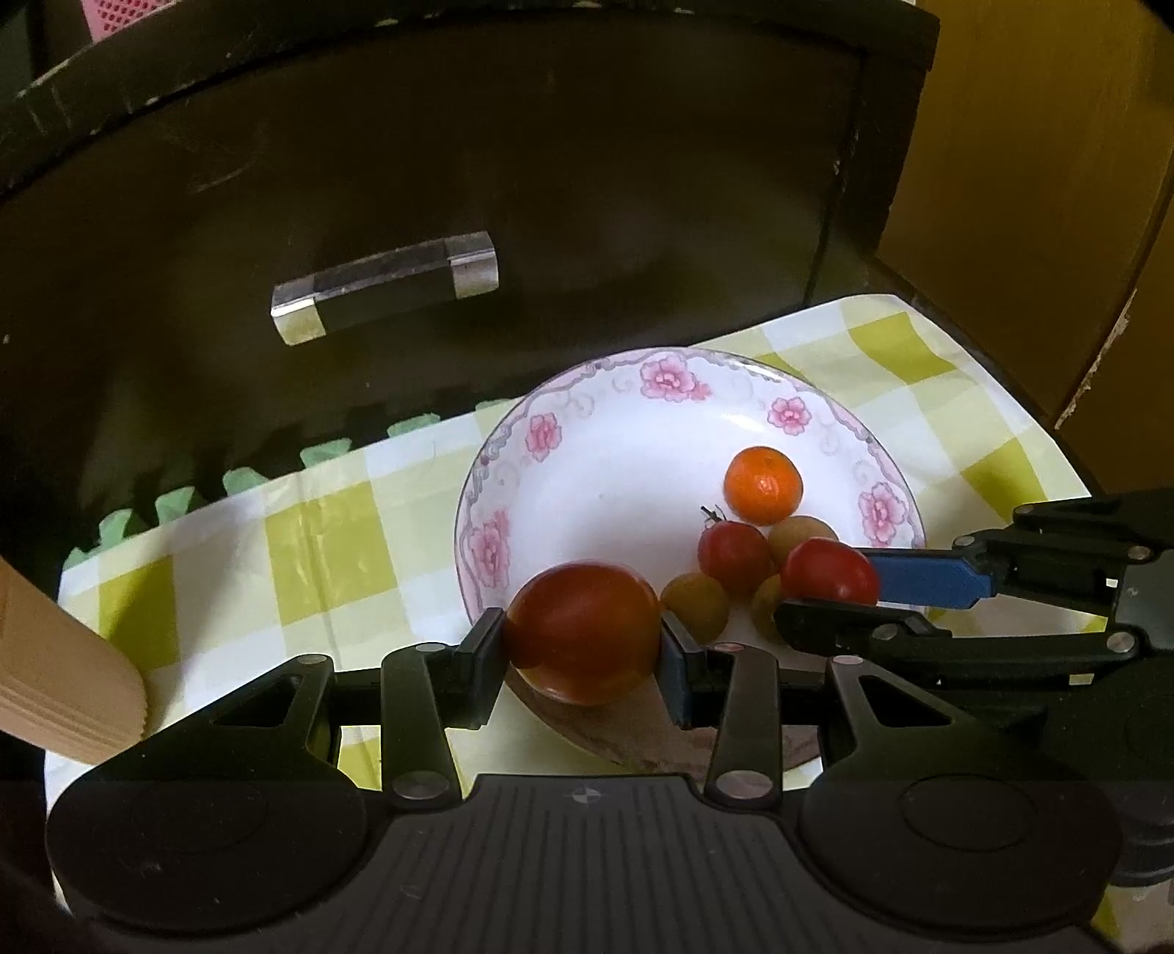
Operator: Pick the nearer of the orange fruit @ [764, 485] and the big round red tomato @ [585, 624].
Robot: the big round red tomato
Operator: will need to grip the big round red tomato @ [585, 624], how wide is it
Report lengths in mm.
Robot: 39 millimetres
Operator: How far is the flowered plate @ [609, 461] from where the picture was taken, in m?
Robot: 0.237 metres
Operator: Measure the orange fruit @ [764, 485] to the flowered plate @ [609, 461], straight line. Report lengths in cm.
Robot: 6.8 centimetres
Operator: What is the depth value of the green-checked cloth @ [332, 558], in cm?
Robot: 21.7 centimetres
